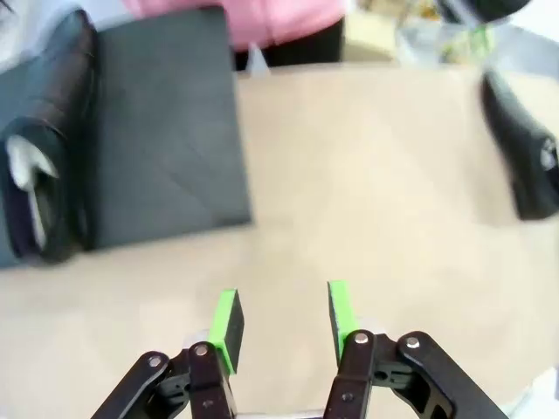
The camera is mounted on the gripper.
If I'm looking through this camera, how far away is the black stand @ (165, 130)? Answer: Roughly 0.288 meters.
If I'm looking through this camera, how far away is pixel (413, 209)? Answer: Roughly 0.394 meters.
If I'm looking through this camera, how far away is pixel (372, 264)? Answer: Roughly 0.379 meters.
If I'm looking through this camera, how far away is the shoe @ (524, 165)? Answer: Roughly 0.362 meters.
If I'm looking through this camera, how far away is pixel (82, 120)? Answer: Roughly 0.243 meters.
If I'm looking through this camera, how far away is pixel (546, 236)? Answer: Roughly 0.418 meters.
